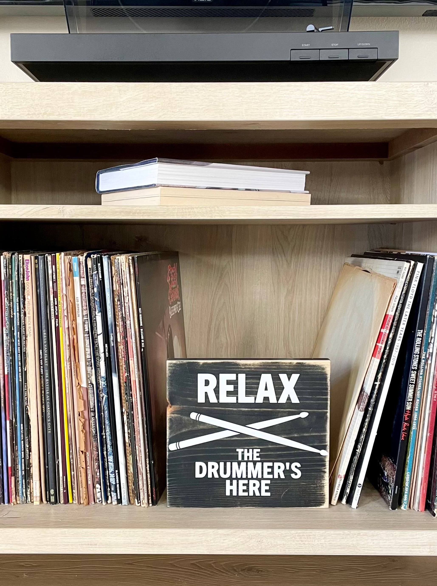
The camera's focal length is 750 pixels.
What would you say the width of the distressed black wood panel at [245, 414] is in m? 0.199
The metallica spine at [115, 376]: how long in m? 0.309
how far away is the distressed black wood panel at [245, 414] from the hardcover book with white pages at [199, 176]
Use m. 0.303
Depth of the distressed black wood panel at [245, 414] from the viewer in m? 0.934
